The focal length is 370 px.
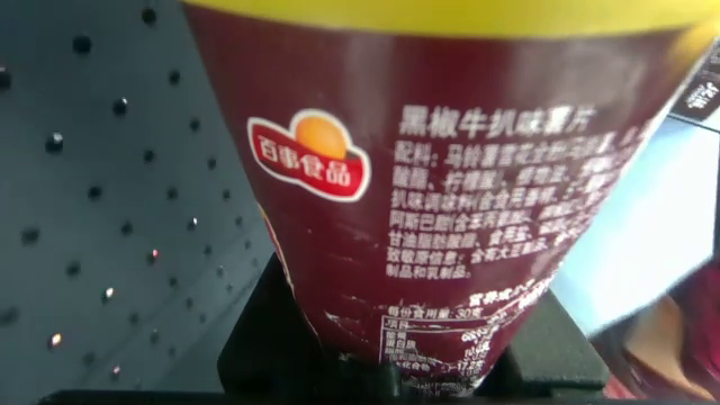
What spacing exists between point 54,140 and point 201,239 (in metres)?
0.090

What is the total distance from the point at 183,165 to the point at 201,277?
7.8 cm

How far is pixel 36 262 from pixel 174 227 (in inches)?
2.20

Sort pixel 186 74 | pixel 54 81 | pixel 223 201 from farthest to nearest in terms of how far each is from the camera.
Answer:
pixel 223 201 → pixel 186 74 → pixel 54 81

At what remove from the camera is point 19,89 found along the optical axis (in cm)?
11.1

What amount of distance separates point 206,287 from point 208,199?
0.211 feet

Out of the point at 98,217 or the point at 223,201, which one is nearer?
the point at 98,217

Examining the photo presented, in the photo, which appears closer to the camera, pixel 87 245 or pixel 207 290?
pixel 87 245

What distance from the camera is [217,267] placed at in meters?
0.223

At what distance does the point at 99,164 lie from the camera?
0.133 meters

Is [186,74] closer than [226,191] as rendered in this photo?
Yes

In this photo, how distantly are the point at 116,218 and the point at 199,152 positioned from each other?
45 millimetres

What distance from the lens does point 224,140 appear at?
0.179m

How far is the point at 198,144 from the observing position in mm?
167

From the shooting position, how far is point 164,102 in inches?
5.77

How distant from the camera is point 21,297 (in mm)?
130

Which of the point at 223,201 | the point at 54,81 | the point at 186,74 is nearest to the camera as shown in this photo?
the point at 54,81

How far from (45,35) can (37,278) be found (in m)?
0.084

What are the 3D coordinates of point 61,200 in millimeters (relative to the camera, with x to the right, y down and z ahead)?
(-104, -2, 126)

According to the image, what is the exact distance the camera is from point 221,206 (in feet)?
0.656

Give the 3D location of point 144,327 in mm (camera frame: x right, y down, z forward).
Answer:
(-113, 64, 192)

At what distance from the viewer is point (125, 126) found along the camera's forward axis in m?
0.136

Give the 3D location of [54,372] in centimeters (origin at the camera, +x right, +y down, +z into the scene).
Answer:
(-13.2, 7.2, 15.7)
